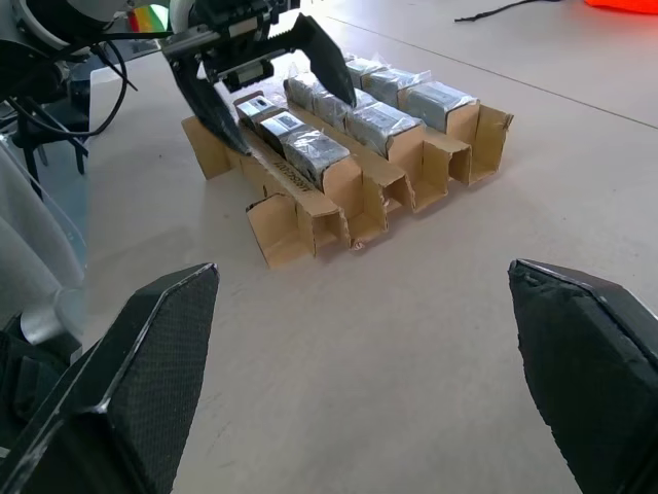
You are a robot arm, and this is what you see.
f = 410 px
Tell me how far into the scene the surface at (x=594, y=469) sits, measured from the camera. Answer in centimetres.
6.7 centimeters
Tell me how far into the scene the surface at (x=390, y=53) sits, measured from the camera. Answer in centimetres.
47.1 centimeters
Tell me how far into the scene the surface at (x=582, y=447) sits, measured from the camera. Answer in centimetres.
7.0 centimeters
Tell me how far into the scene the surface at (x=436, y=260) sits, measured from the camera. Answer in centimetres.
21.3 centimeters
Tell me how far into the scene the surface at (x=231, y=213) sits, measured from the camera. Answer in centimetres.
28.9 centimeters
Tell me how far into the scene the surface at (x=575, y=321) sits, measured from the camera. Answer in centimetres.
7.1 centimeters
